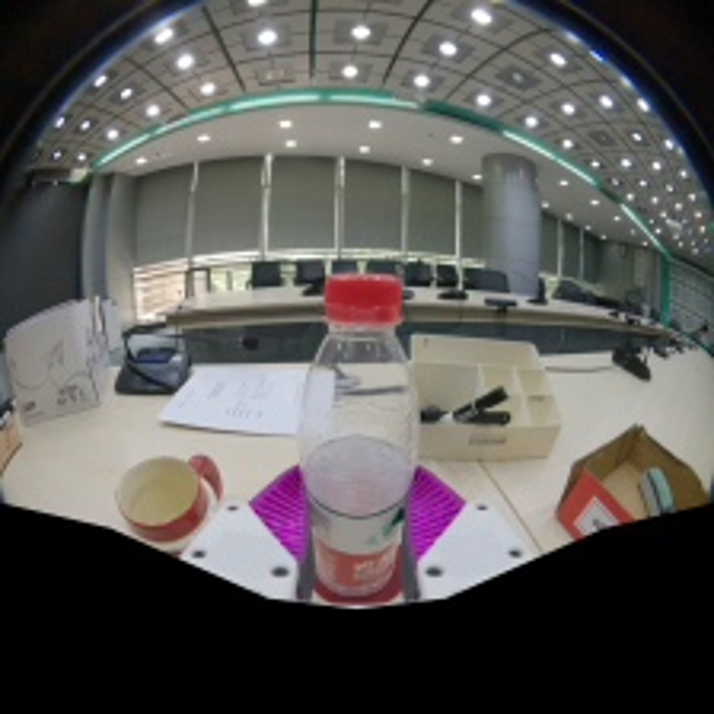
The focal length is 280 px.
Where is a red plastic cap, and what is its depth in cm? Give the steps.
Location: (358, 298)
Opposite edges: (326, 299), (400, 299)
Size in pixels = 400 - 326 = 74 px
Real size ≈ 2.8 cm
Distance = focal length × real size / size in pixels = 280 × 2.8 / 74 = 10.6 cm
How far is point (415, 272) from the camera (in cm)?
502.1
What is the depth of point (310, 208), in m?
4.415
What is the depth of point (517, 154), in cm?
284.6
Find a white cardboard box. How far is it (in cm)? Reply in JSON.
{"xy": [451, 374], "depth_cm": 38.7}
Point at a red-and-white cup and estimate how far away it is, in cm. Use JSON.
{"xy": [160, 498], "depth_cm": 13.6}
